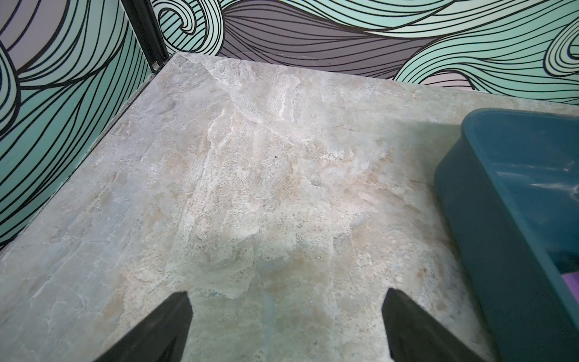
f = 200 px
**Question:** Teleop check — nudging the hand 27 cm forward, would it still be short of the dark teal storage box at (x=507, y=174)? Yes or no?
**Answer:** no

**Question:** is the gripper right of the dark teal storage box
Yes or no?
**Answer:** no

